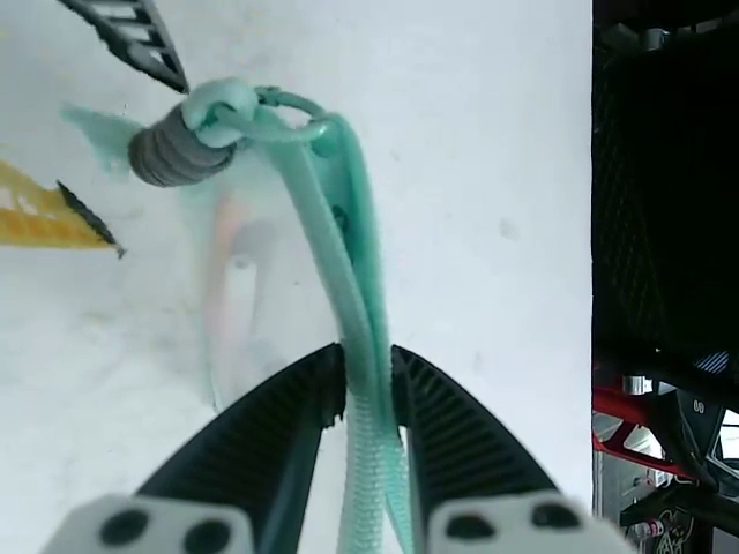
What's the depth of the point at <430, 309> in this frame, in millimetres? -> approx. 355 mm
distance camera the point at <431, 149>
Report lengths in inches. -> approx. 13 in
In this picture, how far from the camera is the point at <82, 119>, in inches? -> approx. 10 in
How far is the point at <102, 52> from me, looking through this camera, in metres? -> approx. 0.24 m
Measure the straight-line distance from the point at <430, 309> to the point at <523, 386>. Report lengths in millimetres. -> approx. 115 mm
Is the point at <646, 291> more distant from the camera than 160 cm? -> no
